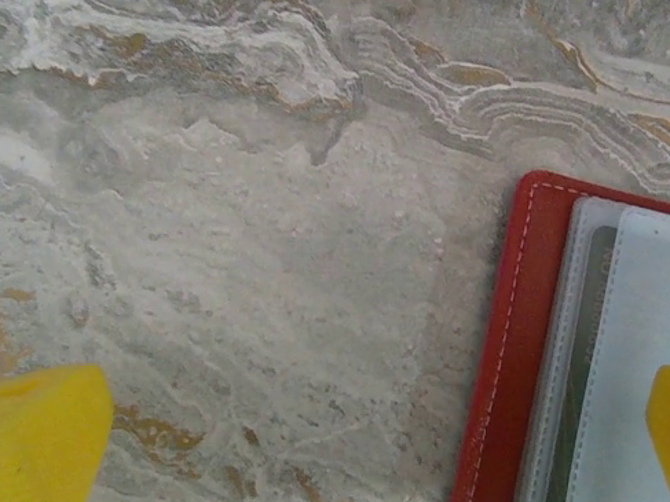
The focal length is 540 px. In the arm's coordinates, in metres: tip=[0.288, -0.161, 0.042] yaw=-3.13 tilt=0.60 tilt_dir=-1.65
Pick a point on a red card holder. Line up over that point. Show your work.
Red card holder: pixel (494, 440)
Spot straight below the gripper: (371, 369)
Offset right in the image ≈ 0.028 m
Offset up in the image ≈ -0.016 m
Image right, in the arm's axes = (cos(yaw), sin(yaw)) = (cos(-3.13), sin(-3.13)) = (-1.000, -0.012)
Image up, in the arm's axes = (-sin(yaw), cos(yaw)) = (0.012, -1.000)
Move = offset right · image right + offset up · image up = 0.028 · (-1.000, -0.012) + (-0.016) · (0.012, -1.000) = (-0.028, 0.016) m
Target = tip + move = (0.288, -0.161) + (-0.028, 0.016) = (0.260, -0.145) m
Length of the move = √((-0.028)² + 0.016²) = 0.032 m
Lined up already (within 0.02 m)? 0.032 ≥ 0.02, so no
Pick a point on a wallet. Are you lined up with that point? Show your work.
Wallet: pixel (619, 282)
Spot straight below the gripper: (371, 369)
Offset right in the image ≈ 0.058 m
Offset up in the image ≈ 0.018 m
Image right, in the arm's axes = (cos(yaw), sin(yaw)) = (cos(-3.13), sin(-3.13)) = (-1.000, -0.012)
Image up, in the arm's axes = (-sin(yaw), cos(yaw)) = (0.012, -1.000)
Move = offset right · image right + offset up · image up = 0.058 · (-1.000, -0.012) + 0.018 · (0.012, -1.000) = (-0.058, -0.019) m
Target = tip + move = (0.288, -0.161) + (-0.058, -0.019) = (0.230, -0.180) m
Length of the move = √((-0.058)² + (-0.019)²) = 0.061 m
Lined up (within 0.02 m)? 0.061 ≥ 0.02, so no
